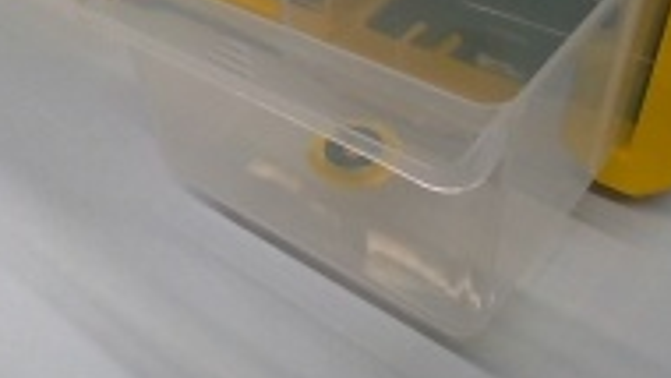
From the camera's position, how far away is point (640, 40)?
0.207 m

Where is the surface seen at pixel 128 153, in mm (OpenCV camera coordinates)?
(-79, -13, 285)

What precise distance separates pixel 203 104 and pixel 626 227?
0.140 meters

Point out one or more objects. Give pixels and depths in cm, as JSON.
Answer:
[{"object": "pulled-out drawer", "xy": [369, 107], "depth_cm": 15.0}]

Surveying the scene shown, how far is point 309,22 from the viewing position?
0.861ft

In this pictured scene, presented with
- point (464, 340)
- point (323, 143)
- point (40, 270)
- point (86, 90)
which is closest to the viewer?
point (323, 143)

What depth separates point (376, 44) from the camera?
25.2 centimetres

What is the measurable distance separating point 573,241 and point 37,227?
178 mm

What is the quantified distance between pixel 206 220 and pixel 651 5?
0.147 metres

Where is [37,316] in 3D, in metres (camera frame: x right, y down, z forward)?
(-0.094, 0.040, 0.233)

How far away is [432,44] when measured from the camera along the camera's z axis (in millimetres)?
239

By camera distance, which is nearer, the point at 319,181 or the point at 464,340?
the point at 319,181

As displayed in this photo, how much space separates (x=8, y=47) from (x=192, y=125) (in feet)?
0.545

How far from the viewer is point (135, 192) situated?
0.270 meters

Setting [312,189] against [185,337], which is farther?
[185,337]

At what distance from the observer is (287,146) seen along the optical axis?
0.197 metres

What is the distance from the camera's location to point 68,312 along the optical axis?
235 millimetres

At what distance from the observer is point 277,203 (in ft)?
0.712
